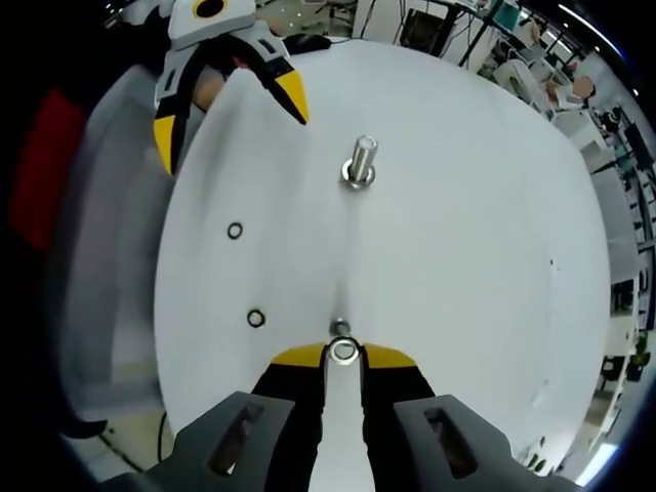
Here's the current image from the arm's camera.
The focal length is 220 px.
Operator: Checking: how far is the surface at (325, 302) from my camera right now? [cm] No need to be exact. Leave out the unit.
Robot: 21
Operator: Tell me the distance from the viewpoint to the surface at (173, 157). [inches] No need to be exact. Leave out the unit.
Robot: 5
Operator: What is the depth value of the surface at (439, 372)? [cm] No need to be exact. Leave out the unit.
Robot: 20
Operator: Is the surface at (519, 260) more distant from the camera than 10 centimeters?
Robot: yes
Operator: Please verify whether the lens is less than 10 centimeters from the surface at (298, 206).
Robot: no
